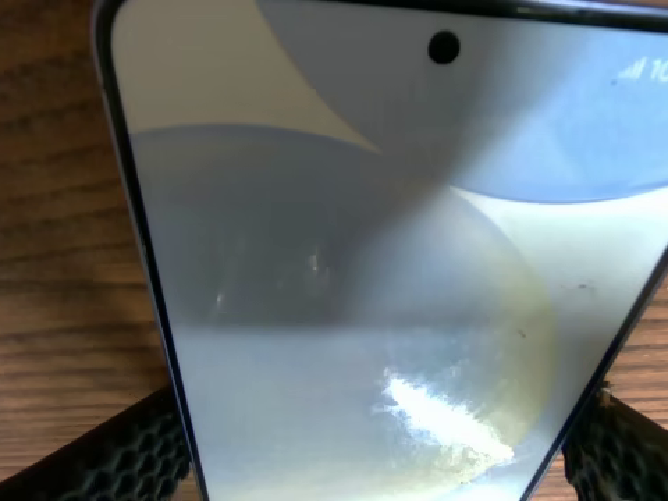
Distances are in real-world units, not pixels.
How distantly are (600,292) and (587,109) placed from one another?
29 millimetres

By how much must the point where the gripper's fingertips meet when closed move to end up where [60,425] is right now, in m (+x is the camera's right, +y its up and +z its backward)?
(-0.066, -0.005, -0.010)

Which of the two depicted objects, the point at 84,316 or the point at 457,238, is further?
the point at 84,316

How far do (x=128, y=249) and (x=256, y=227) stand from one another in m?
0.03

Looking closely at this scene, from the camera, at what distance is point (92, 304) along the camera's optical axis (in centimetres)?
8.3

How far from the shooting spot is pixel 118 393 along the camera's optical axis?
97 millimetres

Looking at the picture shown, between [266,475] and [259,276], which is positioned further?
[266,475]

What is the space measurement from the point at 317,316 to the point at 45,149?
0.150ft

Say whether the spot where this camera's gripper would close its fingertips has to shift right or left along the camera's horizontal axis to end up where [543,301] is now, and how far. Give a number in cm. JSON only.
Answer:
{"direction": "right", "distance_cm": 2.7}

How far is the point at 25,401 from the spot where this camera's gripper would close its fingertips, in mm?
71

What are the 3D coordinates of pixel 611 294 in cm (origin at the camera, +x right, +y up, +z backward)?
(4.3, -0.7, -6.6)

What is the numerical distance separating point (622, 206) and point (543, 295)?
1.7cm

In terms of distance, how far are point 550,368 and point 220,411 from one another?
6.0 centimetres

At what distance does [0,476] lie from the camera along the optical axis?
0.12m

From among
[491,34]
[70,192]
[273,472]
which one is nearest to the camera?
[491,34]

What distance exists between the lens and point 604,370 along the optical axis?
0.251ft

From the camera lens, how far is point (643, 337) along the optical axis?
0.265 ft

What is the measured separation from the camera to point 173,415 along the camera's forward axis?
0.09m

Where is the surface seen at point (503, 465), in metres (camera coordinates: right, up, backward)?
(0.035, -0.045, -0.092)

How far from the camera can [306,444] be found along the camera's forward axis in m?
0.09

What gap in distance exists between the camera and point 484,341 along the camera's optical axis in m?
0.07

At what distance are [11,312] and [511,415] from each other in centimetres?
9.4

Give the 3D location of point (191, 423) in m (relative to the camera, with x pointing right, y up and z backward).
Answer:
(-0.027, -0.033, -0.087)

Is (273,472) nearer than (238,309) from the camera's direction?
No

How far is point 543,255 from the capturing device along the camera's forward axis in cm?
6.3

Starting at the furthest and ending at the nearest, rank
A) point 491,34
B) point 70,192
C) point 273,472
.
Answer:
point 273,472 > point 70,192 > point 491,34
